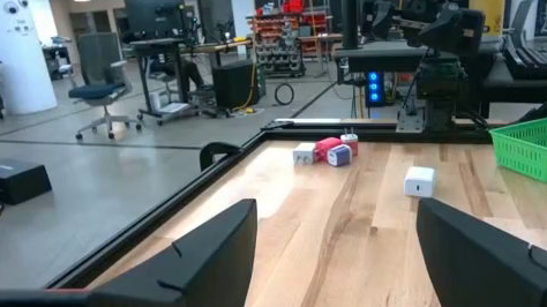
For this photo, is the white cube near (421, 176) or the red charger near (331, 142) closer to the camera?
The white cube.
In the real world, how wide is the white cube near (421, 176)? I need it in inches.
Around 1.5 inches.
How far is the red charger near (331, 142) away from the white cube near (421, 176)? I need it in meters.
Around 0.202 meters.
